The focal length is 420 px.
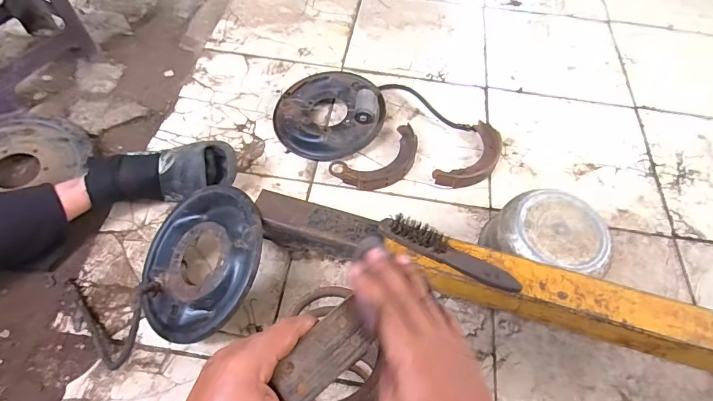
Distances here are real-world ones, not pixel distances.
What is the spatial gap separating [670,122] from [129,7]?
5.192ft

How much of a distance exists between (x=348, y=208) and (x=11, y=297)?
2.165ft

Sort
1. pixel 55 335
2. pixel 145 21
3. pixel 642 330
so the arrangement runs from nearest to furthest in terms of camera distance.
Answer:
1. pixel 642 330
2. pixel 55 335
3. pixel 145 21

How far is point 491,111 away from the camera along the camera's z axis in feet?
3.63

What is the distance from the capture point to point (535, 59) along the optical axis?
1231 millimetres

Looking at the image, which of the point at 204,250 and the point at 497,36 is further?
the point at 497,36

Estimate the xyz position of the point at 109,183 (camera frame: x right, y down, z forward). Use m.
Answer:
(-0.474, -0.033, 0.802)

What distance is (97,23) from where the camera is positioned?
1.22 metres

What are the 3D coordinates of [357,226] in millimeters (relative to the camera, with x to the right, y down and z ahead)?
(2, 44, 705)

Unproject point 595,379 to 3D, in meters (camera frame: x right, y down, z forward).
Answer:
(0.425, 0.317, 0.742)

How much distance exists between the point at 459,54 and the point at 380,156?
46.1 cm

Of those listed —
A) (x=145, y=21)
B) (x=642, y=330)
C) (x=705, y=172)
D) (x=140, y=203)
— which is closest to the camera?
(x=642, y=330)

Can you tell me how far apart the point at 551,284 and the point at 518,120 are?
1.877ft

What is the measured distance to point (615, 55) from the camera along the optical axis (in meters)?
1.23

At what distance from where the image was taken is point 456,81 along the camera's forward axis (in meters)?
1.16

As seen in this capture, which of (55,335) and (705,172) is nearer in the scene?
(55,335)

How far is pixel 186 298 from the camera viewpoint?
73.9 centimetres

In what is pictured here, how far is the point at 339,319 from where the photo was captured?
12.31 inches

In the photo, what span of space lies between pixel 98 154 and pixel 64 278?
30.2 cm

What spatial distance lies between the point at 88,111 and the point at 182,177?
0.37 meters

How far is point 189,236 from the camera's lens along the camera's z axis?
30.29 inches

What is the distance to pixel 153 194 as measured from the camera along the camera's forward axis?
33.56 inches

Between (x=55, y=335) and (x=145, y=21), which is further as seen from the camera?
(x=145, y=21)
